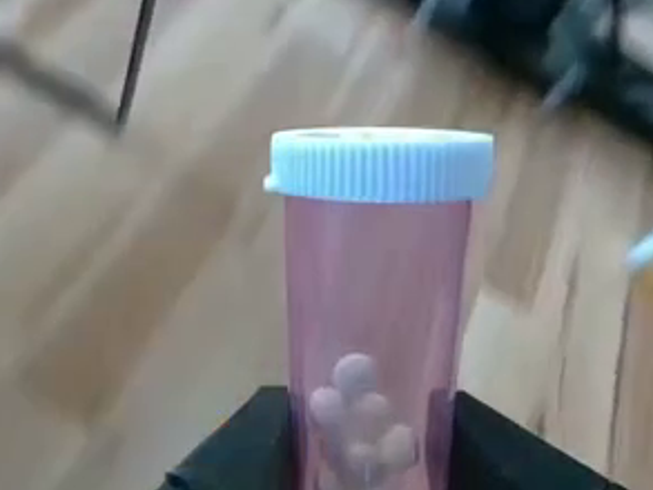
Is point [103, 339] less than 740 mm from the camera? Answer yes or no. yes
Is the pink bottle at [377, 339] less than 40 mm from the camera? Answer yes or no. no
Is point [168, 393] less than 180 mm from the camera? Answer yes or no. no
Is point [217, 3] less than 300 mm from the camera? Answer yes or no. no
